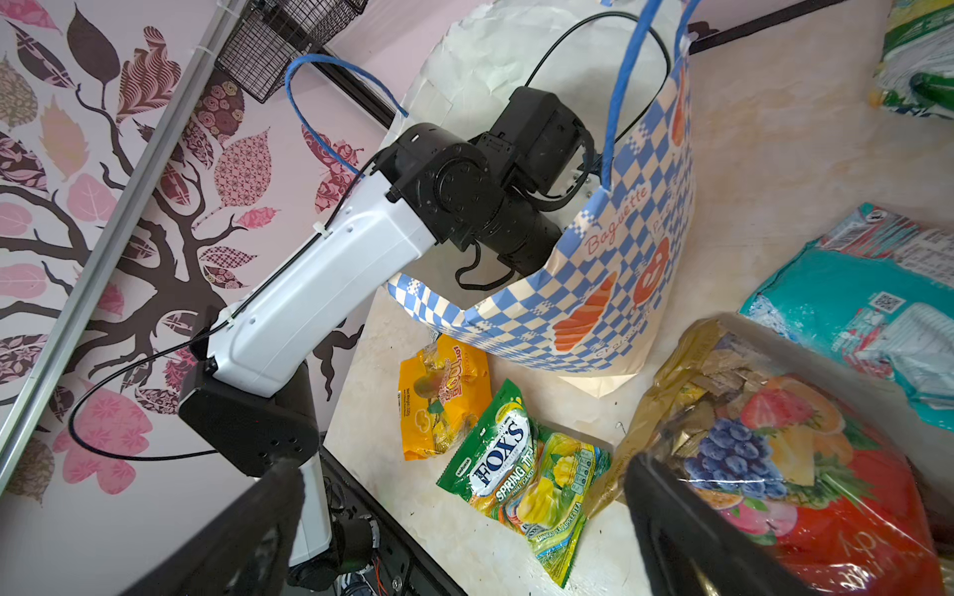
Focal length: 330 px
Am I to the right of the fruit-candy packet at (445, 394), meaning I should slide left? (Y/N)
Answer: Y
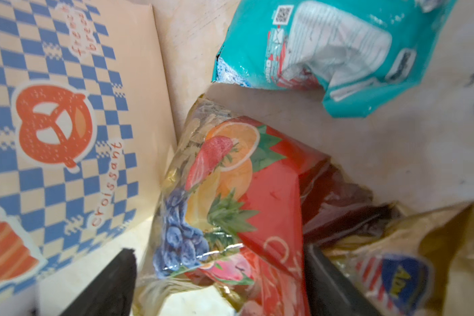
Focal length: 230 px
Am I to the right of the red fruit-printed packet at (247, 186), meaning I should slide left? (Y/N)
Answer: N
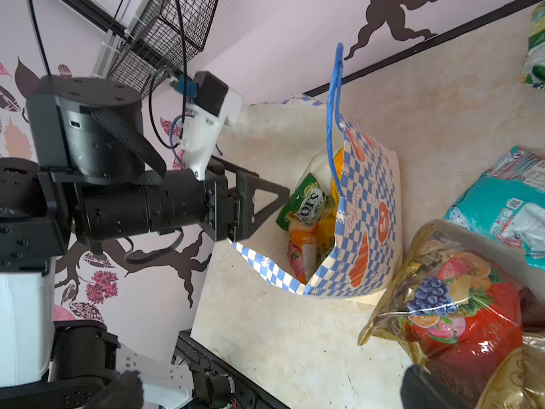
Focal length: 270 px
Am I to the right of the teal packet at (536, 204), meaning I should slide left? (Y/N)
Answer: N
